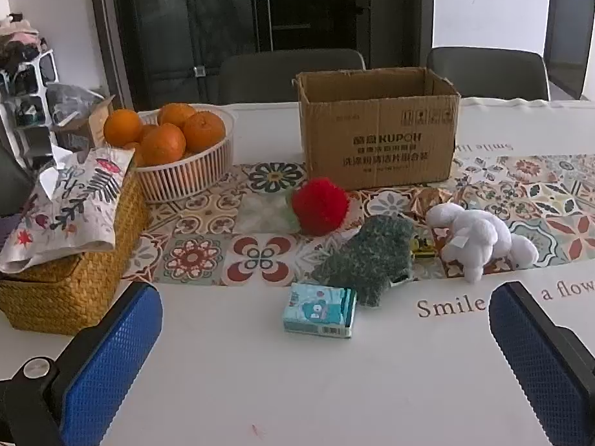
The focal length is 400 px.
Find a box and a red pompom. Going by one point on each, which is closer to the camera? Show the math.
Box: pixel (381, 127), depth ≈ 57.2 cm
Red pompom: pixel (321, 203), depth ≈ 52.0 cm
Depths: 52.0 < 57.2
Closer to the camera: red pompom
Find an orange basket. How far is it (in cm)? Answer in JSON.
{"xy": [166, 183], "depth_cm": 59.0}
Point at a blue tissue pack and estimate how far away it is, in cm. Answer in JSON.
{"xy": [324, 311], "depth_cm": 39.5}
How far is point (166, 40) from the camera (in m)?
1.782
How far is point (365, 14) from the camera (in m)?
1.866
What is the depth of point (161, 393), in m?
0.331
